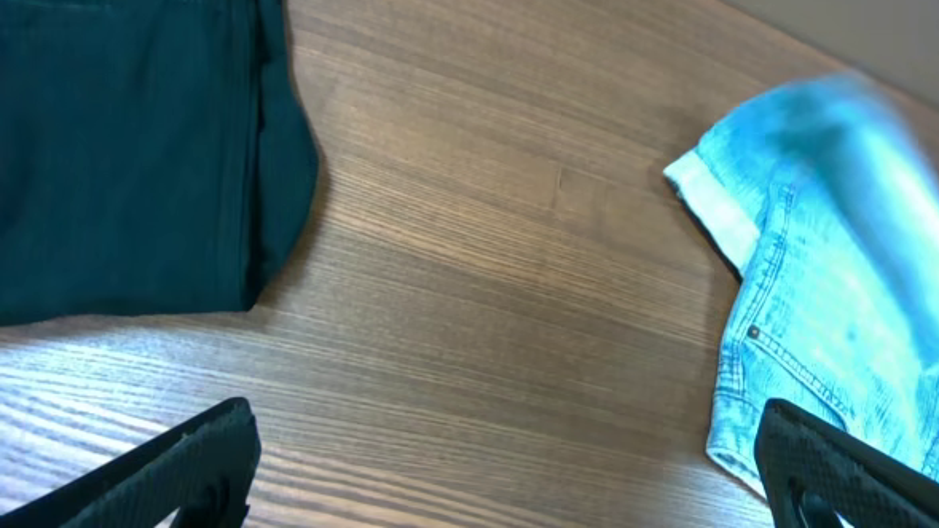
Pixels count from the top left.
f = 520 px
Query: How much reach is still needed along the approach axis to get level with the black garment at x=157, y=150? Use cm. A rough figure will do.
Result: I'd say 16 centimetres.
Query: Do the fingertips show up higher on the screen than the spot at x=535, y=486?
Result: Yes.
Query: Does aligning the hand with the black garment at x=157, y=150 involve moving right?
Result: no
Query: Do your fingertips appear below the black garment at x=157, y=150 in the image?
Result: Yes.
